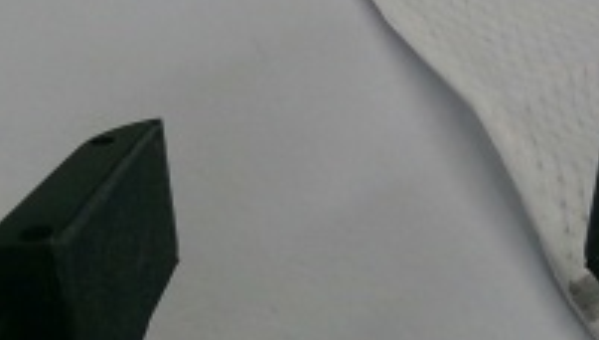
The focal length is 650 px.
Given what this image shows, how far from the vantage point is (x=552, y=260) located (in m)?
0.187

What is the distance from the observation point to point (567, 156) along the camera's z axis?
0.206 metres

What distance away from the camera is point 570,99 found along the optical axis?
0.218 metres

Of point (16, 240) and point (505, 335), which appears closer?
point (16, 240)

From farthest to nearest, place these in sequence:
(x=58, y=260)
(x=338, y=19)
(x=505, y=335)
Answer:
1. (x=338, y=19)
2. (x=505, y=335)
3. (x=58, y=260)

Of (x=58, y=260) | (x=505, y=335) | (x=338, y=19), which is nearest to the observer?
(x=58, y=260)

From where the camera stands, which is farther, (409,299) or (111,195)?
(409,299)

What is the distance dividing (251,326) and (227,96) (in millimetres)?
76

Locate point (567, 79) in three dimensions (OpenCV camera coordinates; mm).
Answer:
(95, -32, 222)

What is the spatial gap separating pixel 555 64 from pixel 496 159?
0.049 m

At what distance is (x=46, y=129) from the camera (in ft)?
0.657

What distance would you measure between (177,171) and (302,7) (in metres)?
0.079

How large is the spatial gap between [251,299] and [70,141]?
0.074 m

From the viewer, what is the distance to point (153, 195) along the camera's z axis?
0.103 m

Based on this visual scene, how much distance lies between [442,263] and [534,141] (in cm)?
5.5

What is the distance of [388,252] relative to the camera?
188 mm

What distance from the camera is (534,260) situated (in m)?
0.189

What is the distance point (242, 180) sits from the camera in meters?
0.197

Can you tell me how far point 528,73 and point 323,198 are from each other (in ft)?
0.292

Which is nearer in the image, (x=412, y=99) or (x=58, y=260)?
(x=58, y=260)

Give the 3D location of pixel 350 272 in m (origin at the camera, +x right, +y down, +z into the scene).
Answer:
(0.015, 0.030, 0.185)

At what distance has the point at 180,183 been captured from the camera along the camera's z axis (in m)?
0.195

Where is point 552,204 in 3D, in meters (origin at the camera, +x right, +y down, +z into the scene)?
(0.079, 0.011, 0.196)
